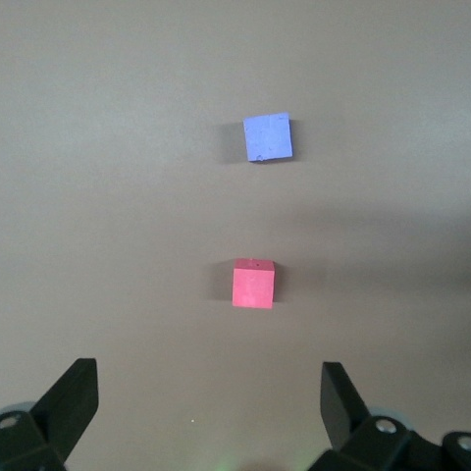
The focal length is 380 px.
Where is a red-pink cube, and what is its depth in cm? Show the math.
Pixel: (253, 285)
Edge pixels: (252, 307), (255, 259)
Size in pixels = sqrt((255 - 252)^2 + (307 - 259)^2) = 48 px
Real size: about 7.5 cm
Distance from the camera = focal length * real size / size in pixels = 380 * 7.5 / 48 = 59.4 cm
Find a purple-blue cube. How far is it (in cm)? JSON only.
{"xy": [267, 137], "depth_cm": 52.3}
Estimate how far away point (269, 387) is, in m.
0.653
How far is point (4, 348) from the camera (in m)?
0.661
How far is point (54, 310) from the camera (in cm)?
64.4
